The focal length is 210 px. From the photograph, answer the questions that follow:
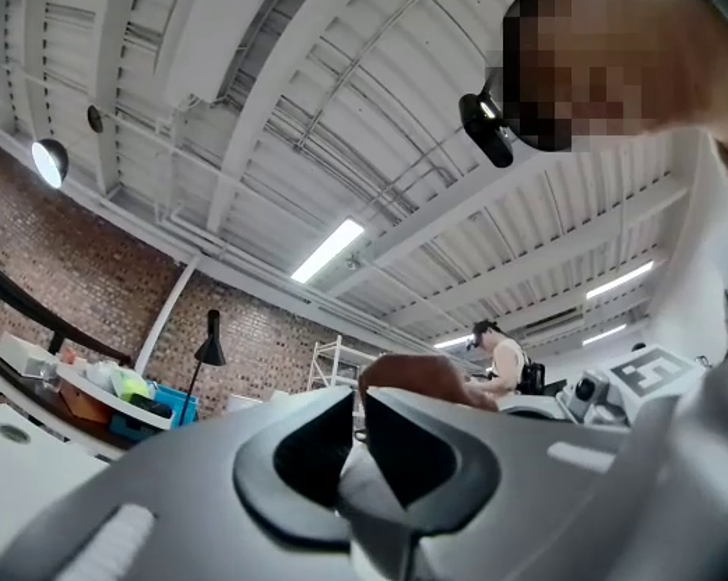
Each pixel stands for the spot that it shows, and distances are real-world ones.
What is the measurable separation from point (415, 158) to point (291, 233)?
177.3cm

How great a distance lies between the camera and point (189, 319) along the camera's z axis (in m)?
2.181

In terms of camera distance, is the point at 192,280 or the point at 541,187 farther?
the point at 192,280

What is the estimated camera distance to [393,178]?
195.8 centimetres

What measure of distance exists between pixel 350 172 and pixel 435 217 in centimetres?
95.7

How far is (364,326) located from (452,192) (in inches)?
111.30

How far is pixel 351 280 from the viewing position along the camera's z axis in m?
2.876

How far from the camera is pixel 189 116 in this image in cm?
130.3

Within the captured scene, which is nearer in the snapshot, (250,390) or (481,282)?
(250,390)

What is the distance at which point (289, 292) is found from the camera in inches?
131.47

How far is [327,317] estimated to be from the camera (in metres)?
3.667

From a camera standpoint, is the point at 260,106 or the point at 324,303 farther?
the point at 324,303

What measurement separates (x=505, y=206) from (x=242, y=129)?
2701mm

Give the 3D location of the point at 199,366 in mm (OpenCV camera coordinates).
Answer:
(-581, 277, 611)

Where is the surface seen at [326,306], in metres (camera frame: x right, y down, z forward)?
(-0.618, 0.267, 3.441)

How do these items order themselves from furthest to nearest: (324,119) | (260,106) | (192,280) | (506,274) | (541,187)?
(506,274) → (192,280) → (541,187) → (324,119) → (260,106)

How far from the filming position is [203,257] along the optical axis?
253.2 cm

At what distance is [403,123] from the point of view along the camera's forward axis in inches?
59.51

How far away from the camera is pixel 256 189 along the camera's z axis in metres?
2.106

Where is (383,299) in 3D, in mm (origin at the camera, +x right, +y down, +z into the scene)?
(361, 168, 3882)

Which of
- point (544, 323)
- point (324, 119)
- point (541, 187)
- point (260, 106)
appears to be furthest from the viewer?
point (544, 323)

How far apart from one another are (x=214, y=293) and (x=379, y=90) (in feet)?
9.822

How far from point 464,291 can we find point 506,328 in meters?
1.732
